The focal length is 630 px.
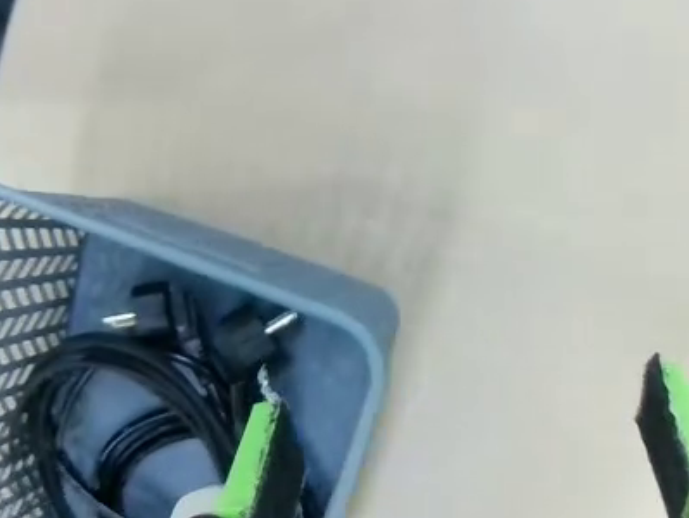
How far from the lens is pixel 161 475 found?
1.259 ft

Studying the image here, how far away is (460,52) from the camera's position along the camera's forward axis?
32.0 cm

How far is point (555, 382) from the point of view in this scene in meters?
0.33

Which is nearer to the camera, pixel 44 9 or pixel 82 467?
pixel 44 9

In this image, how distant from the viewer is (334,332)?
34.6cm

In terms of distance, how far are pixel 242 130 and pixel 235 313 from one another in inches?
4.08

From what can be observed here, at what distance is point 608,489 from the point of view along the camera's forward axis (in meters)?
0.33

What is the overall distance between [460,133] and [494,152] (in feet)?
0.07

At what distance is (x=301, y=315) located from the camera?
0.35m

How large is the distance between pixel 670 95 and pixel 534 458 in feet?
0.71

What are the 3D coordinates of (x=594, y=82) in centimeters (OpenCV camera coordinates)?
(13.3, -9.5, 30.7)

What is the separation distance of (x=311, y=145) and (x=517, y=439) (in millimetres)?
200

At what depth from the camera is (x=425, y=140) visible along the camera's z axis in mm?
329

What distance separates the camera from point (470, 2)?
31.6cm

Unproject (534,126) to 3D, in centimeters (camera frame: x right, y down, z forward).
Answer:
(10.0, -7.0, 31.6)

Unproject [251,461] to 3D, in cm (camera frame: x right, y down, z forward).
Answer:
(-1.9, 4.1, 12.2)

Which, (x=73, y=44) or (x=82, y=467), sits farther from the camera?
(x=82, y=467)

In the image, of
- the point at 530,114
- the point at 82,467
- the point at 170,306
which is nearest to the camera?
the point at 530,114

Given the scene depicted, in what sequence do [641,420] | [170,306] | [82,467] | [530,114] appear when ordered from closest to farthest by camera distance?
[641,420] → [530,114] → [170,306] → [82,467]

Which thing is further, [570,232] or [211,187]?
[211,187]

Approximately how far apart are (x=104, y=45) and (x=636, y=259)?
1.121ft

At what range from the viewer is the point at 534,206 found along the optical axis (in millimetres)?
320

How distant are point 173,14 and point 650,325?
0.33 meters
